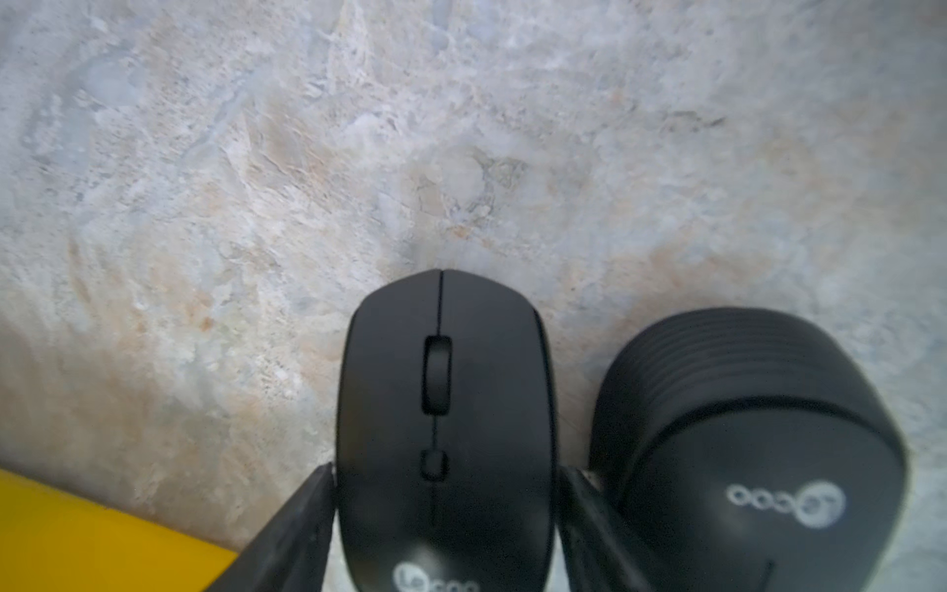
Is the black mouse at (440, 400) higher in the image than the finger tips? Yes.
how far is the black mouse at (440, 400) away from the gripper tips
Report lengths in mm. 31 millimeters from the fingertips.
